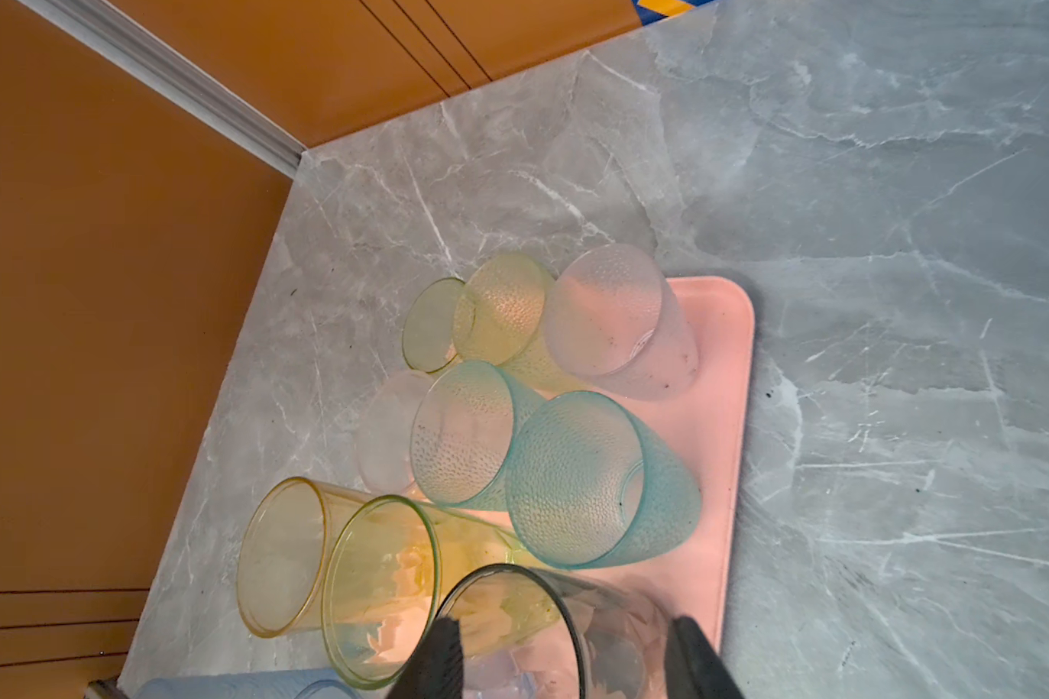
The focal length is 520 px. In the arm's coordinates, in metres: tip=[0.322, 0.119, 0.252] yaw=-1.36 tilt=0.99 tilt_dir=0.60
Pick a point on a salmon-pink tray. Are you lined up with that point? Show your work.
Salmon-pink tray: at (697, 419)
Spot straight below the gripper: (794, 615)
Offset right in the image ≈ -0.042 m
Offset up in the image ≈ 0.109 m
Image right, in the arm's axes = (cos(yaw), sin(yaw)) = (cos(-1.36), sin(-1.36)) = (0.209, -0.978)
Image up, in the arm's axes = (-sin(yaw), cos(yaw)) = (0.978, 0.209)
Move = offset right * image right + offset up * image up = -0.042 * (0.209, -0.978) + 0.109 * (0.978, 0.209) = (0.098, 0.064) m
Goal = tip + move = (0.322, 0.119) + (0.098, 0.064) = (0.420, 0.183) m
Distance to move = sqrt(0.098^2 + 0.064^2) = 0.117 m
Lined up (within 0.02 m)? 0.117 >= 0.02, so no
